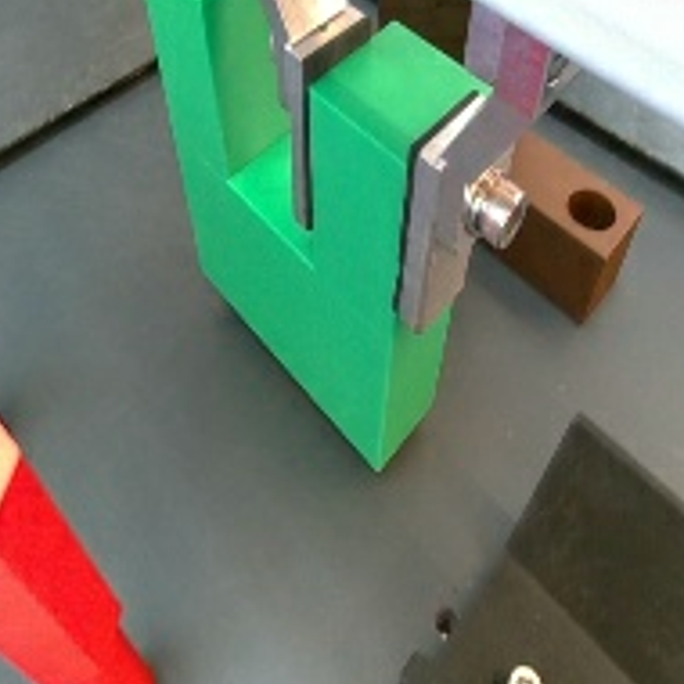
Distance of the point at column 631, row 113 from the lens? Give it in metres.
approximately 0.282 metres
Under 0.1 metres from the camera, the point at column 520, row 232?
no
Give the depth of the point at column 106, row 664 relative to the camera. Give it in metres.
approximately 0.131 metres
